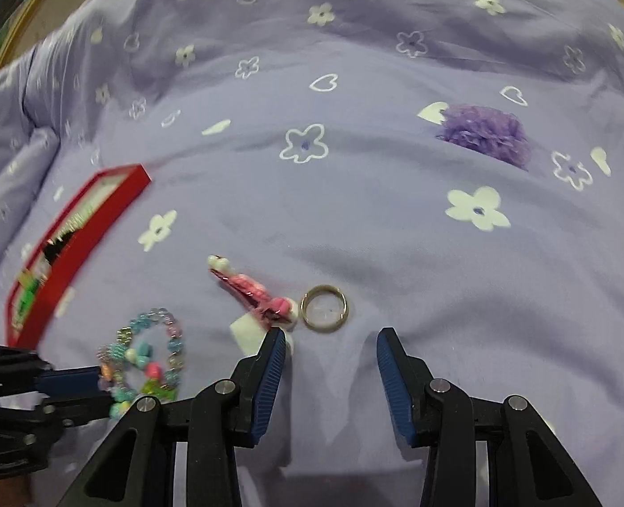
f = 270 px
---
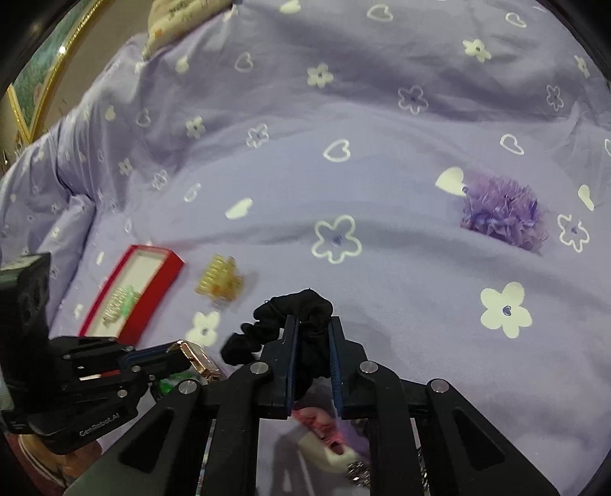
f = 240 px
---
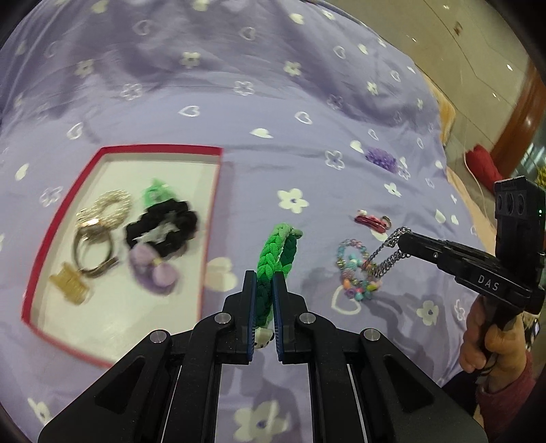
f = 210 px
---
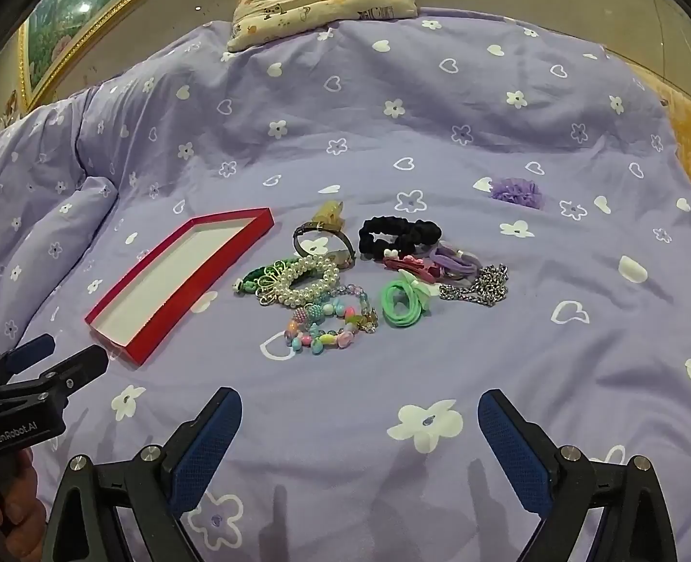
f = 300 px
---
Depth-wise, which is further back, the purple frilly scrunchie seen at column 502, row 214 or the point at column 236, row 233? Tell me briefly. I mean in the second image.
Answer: The point at column 236, row 233 is further away.
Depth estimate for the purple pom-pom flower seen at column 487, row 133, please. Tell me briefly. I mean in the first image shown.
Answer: Looks like 15.5 centimeters.
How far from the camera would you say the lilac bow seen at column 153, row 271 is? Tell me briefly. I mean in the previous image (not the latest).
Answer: 17.3 centimeters from the camera.
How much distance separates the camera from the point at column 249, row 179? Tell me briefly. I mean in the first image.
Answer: The depth is 21.1 centimeters.
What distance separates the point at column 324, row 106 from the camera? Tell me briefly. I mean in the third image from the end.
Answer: About 29.2 centimeters from the camera.
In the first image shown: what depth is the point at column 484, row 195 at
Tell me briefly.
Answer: I'd estimate 14.9 centimeters.
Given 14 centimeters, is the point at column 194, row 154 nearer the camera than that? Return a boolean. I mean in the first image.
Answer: false
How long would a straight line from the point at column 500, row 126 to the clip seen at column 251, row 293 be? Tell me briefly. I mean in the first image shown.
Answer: It comes to 20.5 centimeters.
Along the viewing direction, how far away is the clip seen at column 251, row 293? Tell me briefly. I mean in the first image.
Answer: Roughly 13.4 centimeters from the viewpoint.
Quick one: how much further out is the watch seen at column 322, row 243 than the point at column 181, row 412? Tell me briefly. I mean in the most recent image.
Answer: 17.7 centimeters farther.
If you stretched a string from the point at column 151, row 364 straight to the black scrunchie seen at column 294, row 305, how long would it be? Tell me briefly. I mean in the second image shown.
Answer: Best guess: 11.8 centimeters.
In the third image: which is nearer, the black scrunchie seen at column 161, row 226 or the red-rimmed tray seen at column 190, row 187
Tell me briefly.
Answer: Should be the black scrunchie.
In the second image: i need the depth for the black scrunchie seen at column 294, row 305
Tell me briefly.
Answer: Roughly 12.6 centimeters from the viewpoint.
